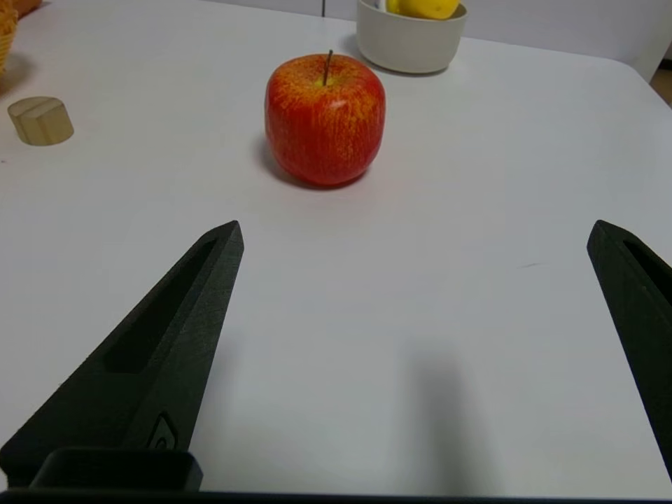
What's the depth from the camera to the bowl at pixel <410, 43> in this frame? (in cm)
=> 43.8 centimetres
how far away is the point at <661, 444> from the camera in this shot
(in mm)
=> 85 millimetres
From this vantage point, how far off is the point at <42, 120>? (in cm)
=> 32.0 centimetres
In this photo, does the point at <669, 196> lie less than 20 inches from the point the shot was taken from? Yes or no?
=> yes
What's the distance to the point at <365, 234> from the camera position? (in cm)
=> 28.0 centimetres
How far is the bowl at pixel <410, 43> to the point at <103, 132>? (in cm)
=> 28.3 centimetres
